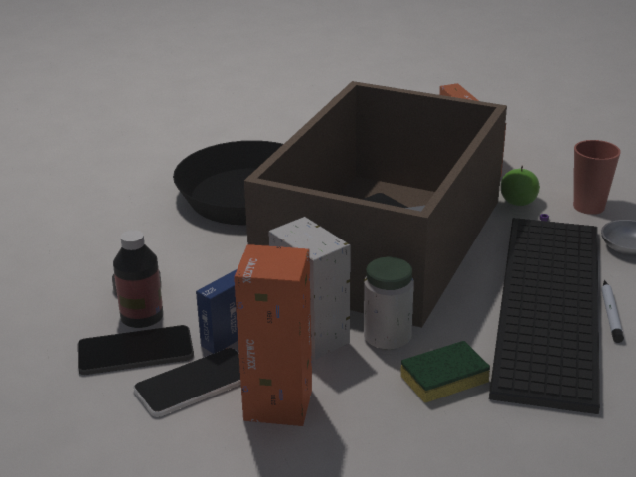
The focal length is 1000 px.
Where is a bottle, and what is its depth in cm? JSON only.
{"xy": [137, 281], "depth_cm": 132.0}
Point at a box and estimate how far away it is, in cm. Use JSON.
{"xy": [274, 334], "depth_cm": 112.0}
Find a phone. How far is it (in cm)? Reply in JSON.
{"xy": [134, 350], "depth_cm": 130.2}
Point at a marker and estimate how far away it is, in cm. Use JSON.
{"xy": [612, 313], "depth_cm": 134.9}
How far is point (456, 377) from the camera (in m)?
1.219
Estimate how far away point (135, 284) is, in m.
1.322
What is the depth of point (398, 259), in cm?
129.2
